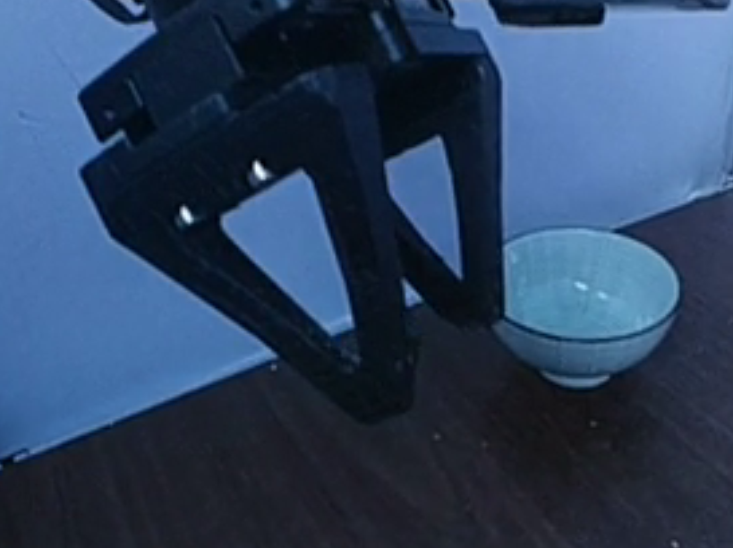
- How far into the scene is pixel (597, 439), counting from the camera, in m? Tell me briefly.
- Pixel (597, 439) is at a depth of 0.469 m.
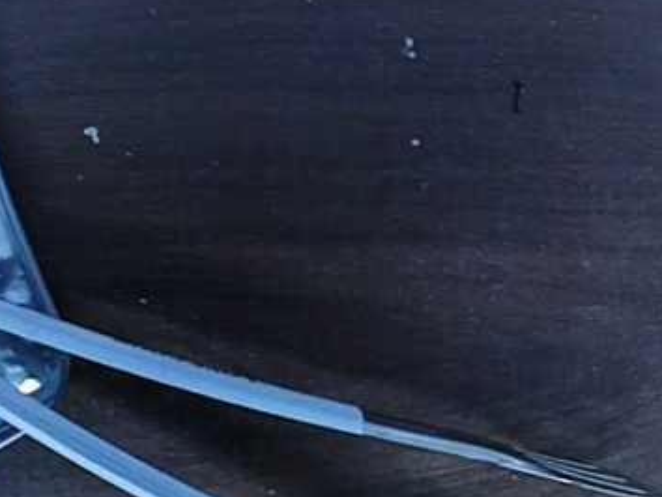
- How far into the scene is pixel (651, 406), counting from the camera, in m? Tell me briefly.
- Pixel (651, 406) is at a depth of 0.226 m.
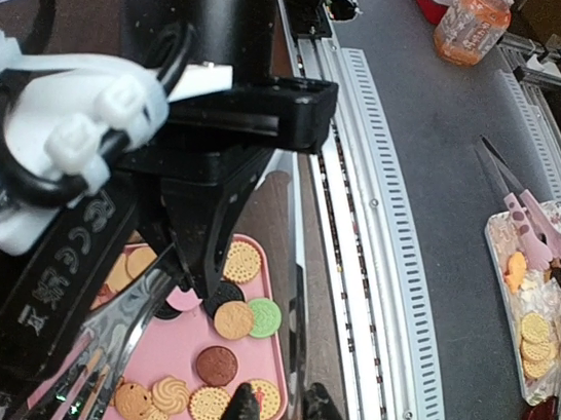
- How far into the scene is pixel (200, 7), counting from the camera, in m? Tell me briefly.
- Pixel (200, 7) is at a depth of 0.085 m.
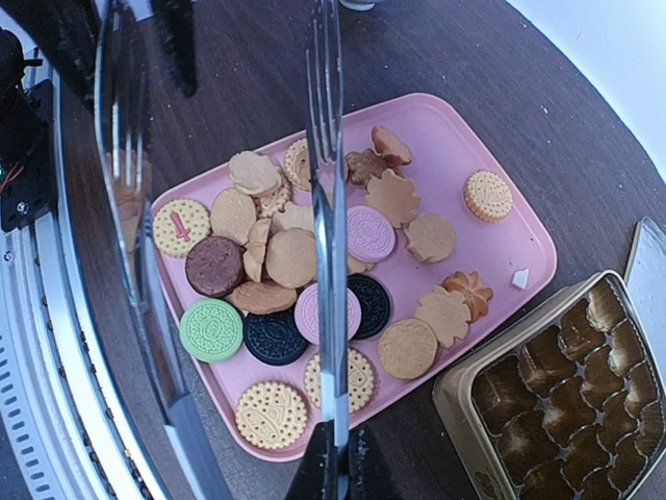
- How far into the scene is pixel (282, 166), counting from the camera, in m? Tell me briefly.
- Pixel (282, 166) is at a depth of 0.282 m.
